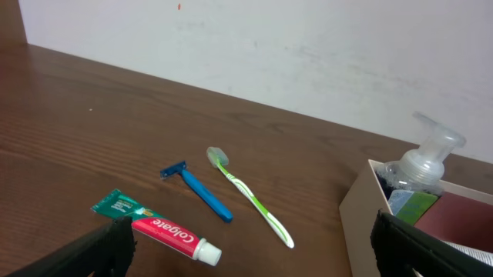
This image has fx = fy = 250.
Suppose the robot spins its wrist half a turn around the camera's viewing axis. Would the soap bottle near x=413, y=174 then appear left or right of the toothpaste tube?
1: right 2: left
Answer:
2
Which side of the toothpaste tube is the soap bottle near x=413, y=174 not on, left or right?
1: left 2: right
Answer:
1
